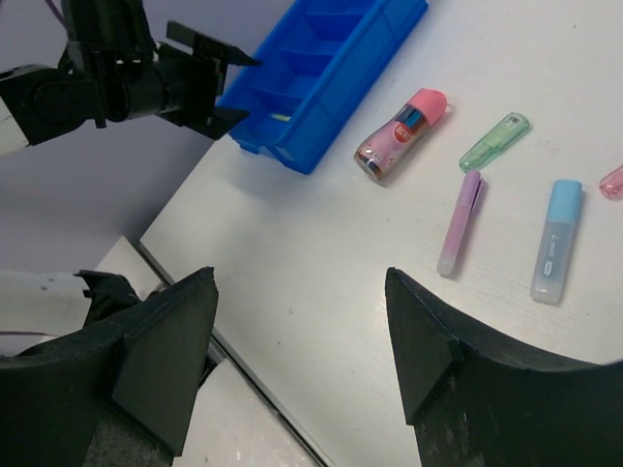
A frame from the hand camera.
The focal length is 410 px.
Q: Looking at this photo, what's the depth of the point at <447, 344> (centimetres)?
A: 8.0 cm
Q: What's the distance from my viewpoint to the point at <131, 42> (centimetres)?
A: 38.3 cm
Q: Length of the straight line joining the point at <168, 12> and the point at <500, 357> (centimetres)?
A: 77.4 cm
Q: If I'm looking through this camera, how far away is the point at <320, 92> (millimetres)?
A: 537 mm
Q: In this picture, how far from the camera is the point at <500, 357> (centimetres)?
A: 7.0 cm
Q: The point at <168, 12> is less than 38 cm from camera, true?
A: nope
